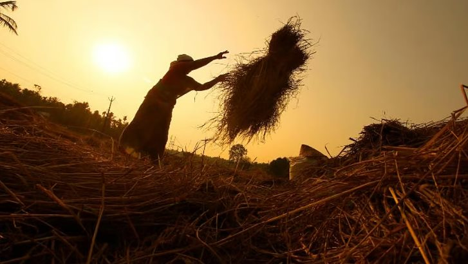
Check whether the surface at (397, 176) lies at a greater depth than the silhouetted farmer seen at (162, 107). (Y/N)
N.
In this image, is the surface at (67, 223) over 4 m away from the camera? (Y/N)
N.
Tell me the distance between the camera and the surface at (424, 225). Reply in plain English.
From the viewpoint of this photo, the surface at (424, 225) is 1.61 m away.
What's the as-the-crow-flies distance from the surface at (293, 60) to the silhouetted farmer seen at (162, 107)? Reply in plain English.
Taking depth into account, the surface at (293, 60) and the silhouetted farmer seen at (162, 107) are 1.81 m apart.
